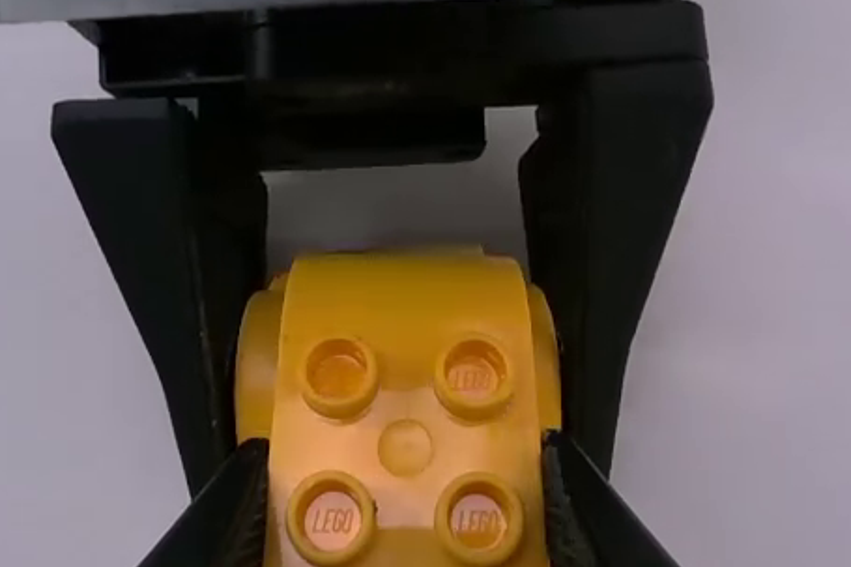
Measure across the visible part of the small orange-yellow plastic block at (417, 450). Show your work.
Real size ≈ 3.1 cm
Edge pixels: (270, 450), (539, 450)
Size in the image = 539 - 270 = 269 px
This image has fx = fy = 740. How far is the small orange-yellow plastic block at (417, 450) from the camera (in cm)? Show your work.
Distance from the camera = focal length · real size / size in the image = 740 · 3.1 / 269 = 8.5 cm
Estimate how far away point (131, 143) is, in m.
0.105
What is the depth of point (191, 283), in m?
0.110
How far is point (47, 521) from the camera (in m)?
0.138
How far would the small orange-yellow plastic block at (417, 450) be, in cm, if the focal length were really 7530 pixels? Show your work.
Distance from the camera = focal length · real size / size in the image = 7530 · 3.1 / 269 = 86.8 cm
